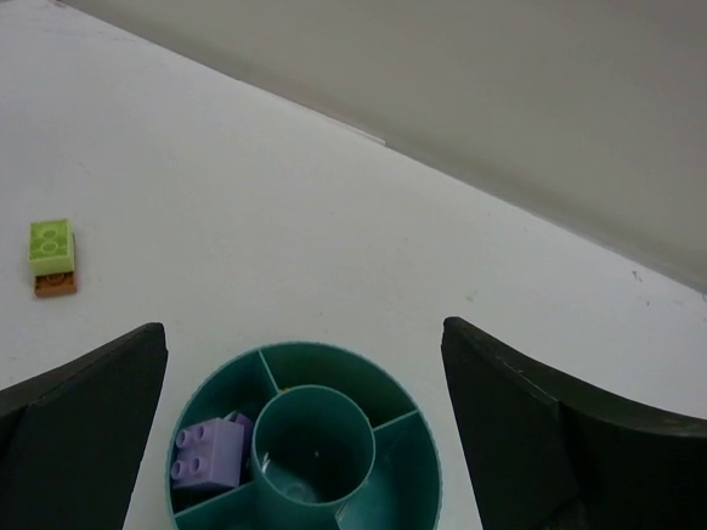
Centering the tool tip on the teal bowl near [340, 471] calls for a sideways translation of 17mm right.
The side offset from the fingertips to the purple brick near [209, 460] works out to 51mm left.
For the fingertips to be even with the teal bowl, the arm must advance 11mm.
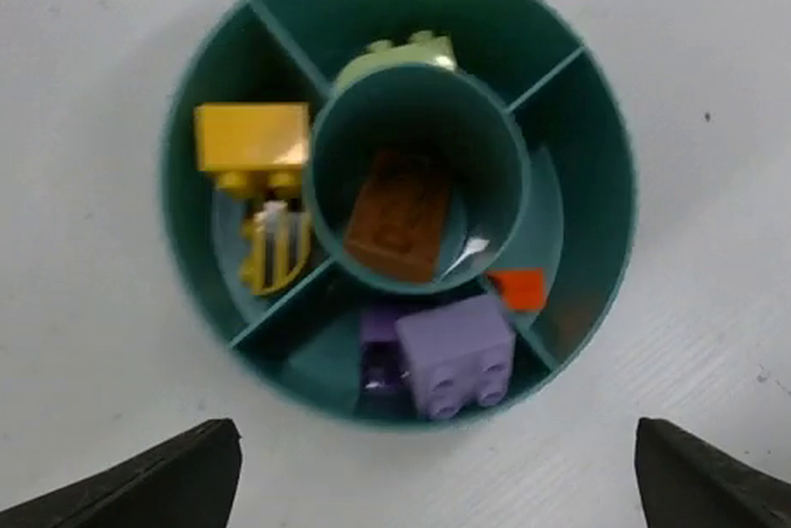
Centering the tool tip on the purple brick near [459, 345] calls for a sideways translation of 6mm right.
The side offset from the fingertips to the divided teal bowl near [578, 220] works out to 54mm right.
For the fingertips to be even with the divided teal bowl near [578, 220], the arm must advance 131mm.
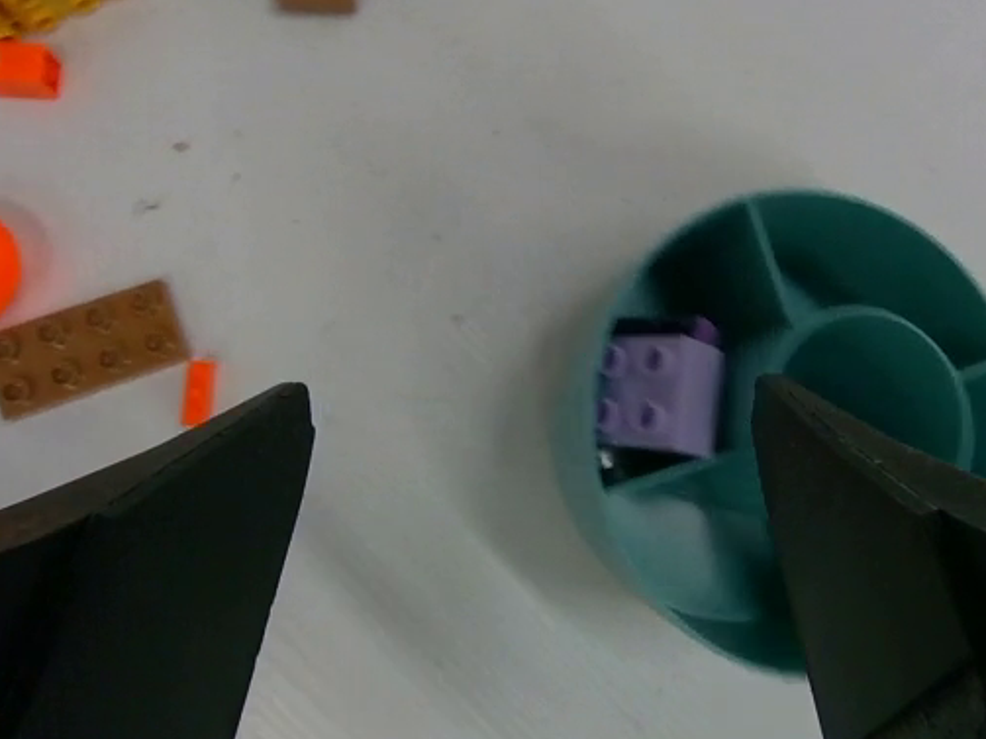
Centering the tool tip on the purple brick near [661, 379] calls for a sideways translation of 35mm right.
For the fingertips to be even with the purple brick near [661, 379], the arm must advance 42mm.
